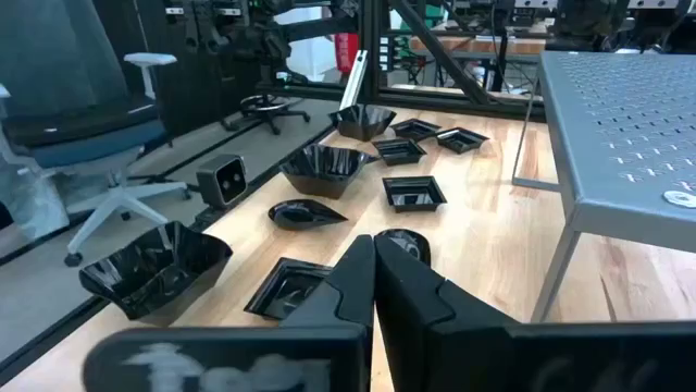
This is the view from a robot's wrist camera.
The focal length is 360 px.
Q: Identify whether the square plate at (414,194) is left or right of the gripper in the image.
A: Right.
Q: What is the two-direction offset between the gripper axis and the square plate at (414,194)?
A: Right by 66 millimeters and down by 84 millimeters.
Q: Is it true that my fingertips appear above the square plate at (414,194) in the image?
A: No.
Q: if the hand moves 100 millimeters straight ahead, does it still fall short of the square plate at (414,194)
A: Yes.
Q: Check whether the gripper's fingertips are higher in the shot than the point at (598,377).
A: Yes.
